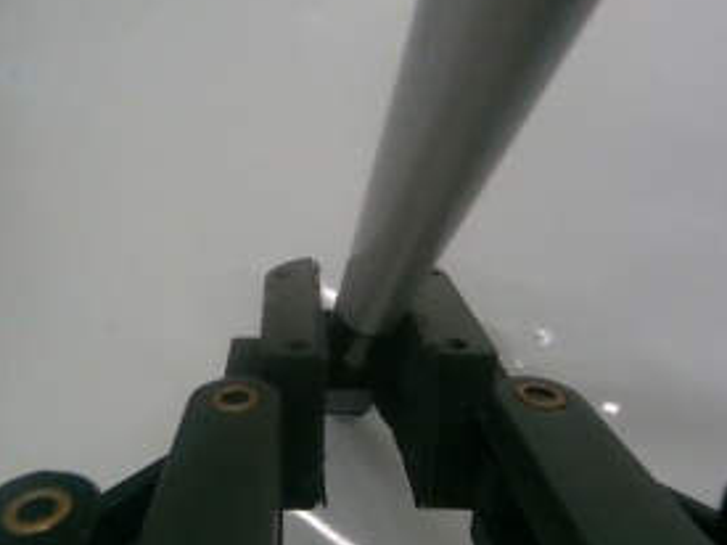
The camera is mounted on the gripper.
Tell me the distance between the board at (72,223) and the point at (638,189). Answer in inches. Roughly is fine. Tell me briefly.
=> Roughly 8 in in a straight line.
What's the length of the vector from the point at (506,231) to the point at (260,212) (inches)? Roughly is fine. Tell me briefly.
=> About 3 in, straight-line.
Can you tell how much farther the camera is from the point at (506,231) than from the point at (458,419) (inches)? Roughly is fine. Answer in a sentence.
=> It's 4 in farther away.
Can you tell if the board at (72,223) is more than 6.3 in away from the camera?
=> yes
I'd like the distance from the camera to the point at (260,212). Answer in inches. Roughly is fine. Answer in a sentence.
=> It's roughly 8 in from the lens.
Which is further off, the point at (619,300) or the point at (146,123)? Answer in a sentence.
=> The point at (146,123) is deeper.
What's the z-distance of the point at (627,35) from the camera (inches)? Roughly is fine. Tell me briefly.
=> 8 in from the camera.
